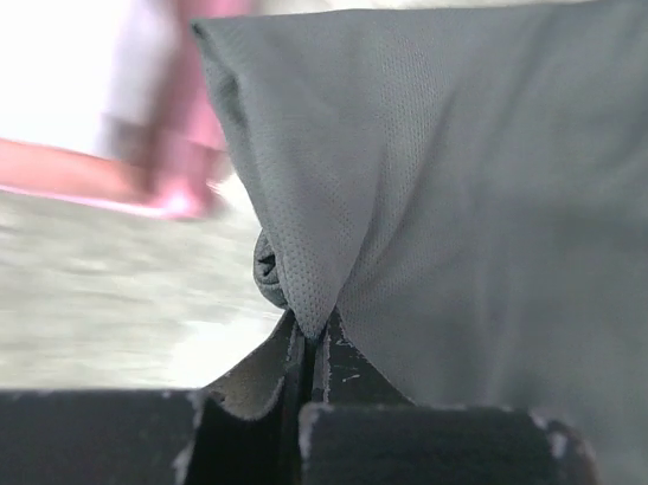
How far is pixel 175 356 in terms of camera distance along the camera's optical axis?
0.236 m

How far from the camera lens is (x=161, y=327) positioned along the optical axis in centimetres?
23.6

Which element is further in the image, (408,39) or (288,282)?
(408,39)

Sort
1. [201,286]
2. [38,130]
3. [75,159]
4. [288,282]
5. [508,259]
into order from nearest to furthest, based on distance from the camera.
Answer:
1. [288,282]
2. [38,130]
3. [75,159]
4. [508,259]
5. [201,286]

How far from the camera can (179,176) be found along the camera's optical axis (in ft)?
0.681

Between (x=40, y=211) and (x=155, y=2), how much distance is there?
13.4 cm

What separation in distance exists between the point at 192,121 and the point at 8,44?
71mm

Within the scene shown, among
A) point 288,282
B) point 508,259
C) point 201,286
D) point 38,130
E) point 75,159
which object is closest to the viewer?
point 288,282

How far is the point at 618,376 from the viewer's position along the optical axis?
0.651ft

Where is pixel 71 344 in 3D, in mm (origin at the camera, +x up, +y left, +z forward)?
(-54, 132, 243)

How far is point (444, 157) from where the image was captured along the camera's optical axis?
201 mm

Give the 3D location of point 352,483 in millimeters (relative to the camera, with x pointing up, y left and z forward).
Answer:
(-16, -2, 29)

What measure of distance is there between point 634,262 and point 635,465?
0.299 ft

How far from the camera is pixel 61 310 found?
24.3cm

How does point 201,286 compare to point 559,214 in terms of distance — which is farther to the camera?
point 201,286

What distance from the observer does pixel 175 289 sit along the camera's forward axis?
9.22 inches

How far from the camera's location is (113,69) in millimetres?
155

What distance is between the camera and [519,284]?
0.200 meters

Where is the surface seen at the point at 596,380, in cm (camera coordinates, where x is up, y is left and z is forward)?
(-6.1, -12.1, 19.9)

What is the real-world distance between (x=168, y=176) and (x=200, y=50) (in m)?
0.054

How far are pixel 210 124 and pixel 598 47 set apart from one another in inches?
6.89

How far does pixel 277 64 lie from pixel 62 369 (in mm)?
192
